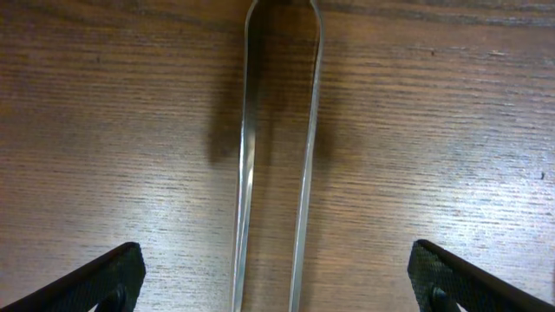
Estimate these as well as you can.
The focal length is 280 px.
what is distance between pixel (29, 178) and pixel (411, 184)
Answer in centimetres. Digits only. Answer: 16.8
I need the actual distance from pixel (202, 77) to pixel (511, 30), not the on-screen one. Answer in centimetres. Digits only. Answer: 10.2
Find the distance between pixel (202, 77) and the camera. Answer in centimetres. Digits only. Answer: 10.1
What distance is pixel (511, 30) from the camera at (centimetres)? Digits only. Answer: 8.8
